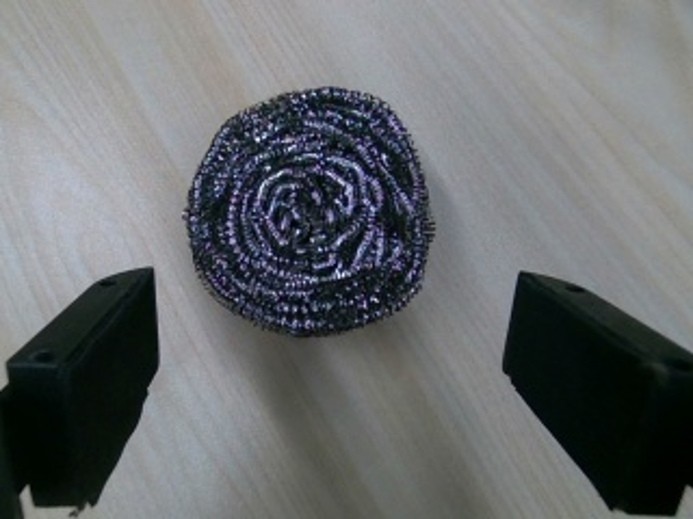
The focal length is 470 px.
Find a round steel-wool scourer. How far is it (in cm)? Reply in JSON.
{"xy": [310, 221], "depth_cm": 10.2}
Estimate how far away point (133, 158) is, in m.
0.15
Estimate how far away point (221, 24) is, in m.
0.15
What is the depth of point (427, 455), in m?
0.13
